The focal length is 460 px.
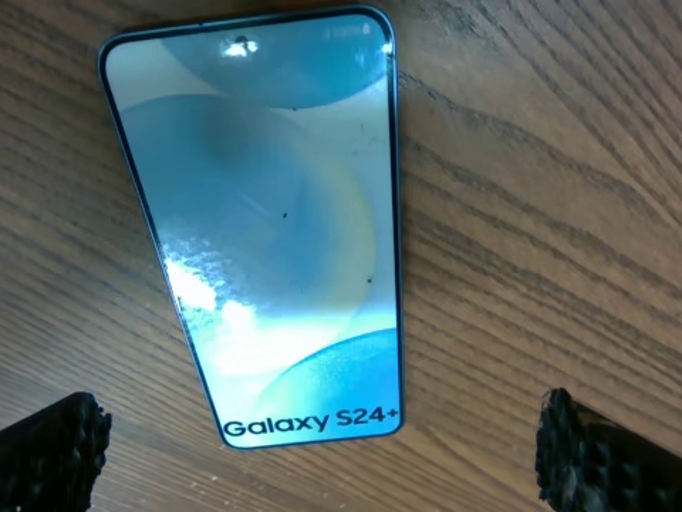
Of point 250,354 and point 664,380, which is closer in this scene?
point 250,354

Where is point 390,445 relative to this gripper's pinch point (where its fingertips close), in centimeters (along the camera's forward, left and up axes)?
(11.2, -2.6, -5.1)

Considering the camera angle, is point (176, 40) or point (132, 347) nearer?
point (176, 40)

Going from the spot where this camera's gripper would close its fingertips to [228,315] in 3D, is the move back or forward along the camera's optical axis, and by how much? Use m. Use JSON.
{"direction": "forward", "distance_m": 0.060}

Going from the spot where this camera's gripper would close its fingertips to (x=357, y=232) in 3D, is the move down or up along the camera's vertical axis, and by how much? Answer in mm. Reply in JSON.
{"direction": "up", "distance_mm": 41}

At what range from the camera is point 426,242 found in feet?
0.515

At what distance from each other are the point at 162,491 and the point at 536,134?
0.218m

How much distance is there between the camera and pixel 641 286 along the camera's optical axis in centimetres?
17.3

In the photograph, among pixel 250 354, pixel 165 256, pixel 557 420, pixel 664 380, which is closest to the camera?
pixel 557 420

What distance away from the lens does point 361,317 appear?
158 mm

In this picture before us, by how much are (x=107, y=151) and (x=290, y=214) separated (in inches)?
2.25

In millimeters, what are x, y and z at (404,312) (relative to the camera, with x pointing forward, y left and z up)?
(171, -23, -21)

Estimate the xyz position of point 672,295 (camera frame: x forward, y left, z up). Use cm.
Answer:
(17.6, -12.5, -1.5)

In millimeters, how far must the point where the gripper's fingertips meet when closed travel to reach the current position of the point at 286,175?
68

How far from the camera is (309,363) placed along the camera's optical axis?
167 mm

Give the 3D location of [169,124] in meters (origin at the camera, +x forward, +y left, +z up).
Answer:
(0.122, 0.046, 0.035)

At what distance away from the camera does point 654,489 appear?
0.067 m

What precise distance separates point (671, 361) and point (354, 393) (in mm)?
133

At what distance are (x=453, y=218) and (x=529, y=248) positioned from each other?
3.1 centimetres

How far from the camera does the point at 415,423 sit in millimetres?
201

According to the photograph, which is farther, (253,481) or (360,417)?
(253,481)

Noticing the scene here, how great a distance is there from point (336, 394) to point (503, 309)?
71 mm

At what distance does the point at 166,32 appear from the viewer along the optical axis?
112mm

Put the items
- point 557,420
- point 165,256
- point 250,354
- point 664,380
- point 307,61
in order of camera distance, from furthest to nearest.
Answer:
point 664,380 > point 250,354 > point 165,256 > point 307,61 > point 557,420

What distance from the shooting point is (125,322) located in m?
0.164

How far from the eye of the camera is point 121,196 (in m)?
0.141
